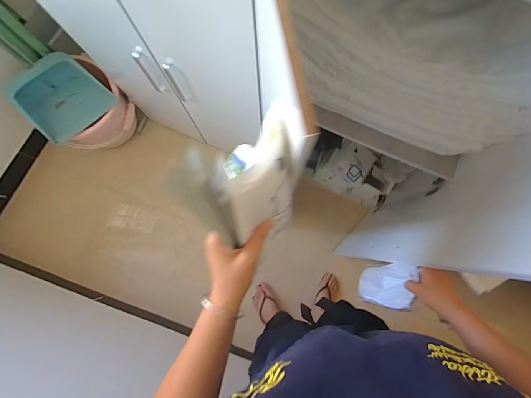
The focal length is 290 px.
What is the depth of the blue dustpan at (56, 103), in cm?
113.6
